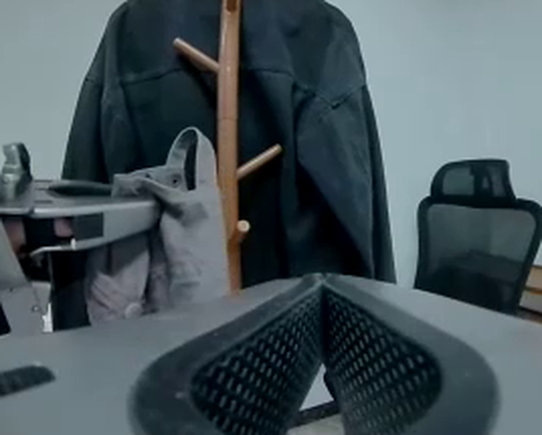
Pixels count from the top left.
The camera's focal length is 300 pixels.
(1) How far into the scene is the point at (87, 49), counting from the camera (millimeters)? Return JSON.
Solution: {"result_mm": 1185}
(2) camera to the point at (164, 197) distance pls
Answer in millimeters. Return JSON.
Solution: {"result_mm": 257}
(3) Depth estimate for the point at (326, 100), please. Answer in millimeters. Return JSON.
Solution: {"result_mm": 465}
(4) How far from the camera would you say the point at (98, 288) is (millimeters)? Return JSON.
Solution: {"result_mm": 264}
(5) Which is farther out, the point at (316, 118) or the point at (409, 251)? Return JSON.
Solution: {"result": "point at (409, 251)"}
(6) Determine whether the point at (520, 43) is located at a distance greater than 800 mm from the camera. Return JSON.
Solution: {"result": true}
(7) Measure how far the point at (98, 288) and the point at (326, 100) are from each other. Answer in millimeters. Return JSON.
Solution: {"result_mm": 403}
